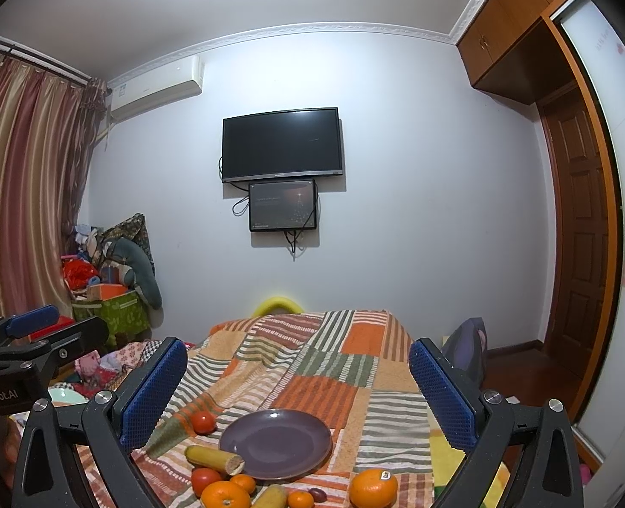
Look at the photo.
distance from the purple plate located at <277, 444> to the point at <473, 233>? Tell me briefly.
My estimate is 5.4ft.
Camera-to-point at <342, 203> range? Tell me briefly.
Roughly 5.0ft from the viewpoint.
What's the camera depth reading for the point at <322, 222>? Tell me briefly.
About 5.1ft.
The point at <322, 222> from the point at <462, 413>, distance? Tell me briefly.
~4.9ft
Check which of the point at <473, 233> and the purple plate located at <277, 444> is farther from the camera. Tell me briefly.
That's the point at <473, 233>.
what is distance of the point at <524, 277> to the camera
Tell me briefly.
4.9ft from the camera.
